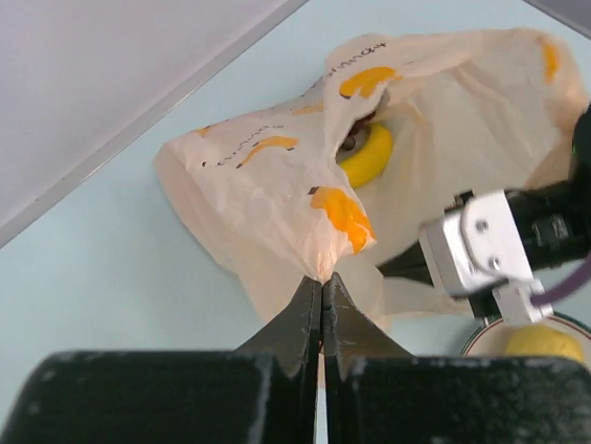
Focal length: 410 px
The plate at (489, 340) appears at a camera distance of 17.2 inches.
The along-axis distance from the fingertips to the yellow banana at (363, 167) works out to 10.6 inches.
The lateral correction needed for the plate at (489, 340) is to the right.
Relative to my fingers, the yellow banana at (363, 167) is on my right.
